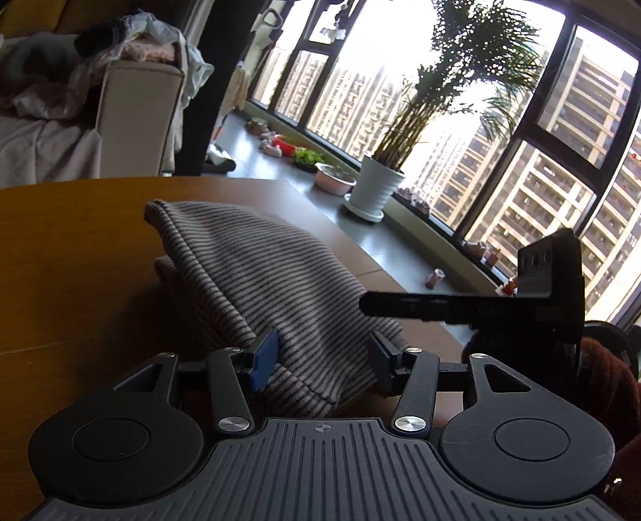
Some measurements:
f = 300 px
1. From the camera, how far is the surface at (351, 124)?
[a] 2.62 m
[b] 1.22 m
[a] 2.62 m
2. Give the depth of the potted palm at (374, 188) relative to the camera.
[a] 1.98 m
[b] 1.39 m
[a] 1.98 m
3. farther from camera: the surface at (392, 263) or the wooden table at (80, 260)?
[a] the surface at (392, 263)
[b] the wooden table at (80, 260)
[a] the surface at (392, 263)
4. Depth estimate for the surface at (336, 95), please.
[a] 4.76 m
[b] 2.67 m
[b] 2.67 m
5. What depth would a depth sensor at the camera report for the surface at (432, 333)?
[a] 0.04 m
[b] 0.18 m
[c] 0.09 m
[d] 0.36 m
[d] 0.36 m
6. Let me know the depth of the surface at (230, 19).
[a] 0.11 m
[b] 0.23 m
[c] 0.96 m
[d] 0.47 m
[c] 0.96 m
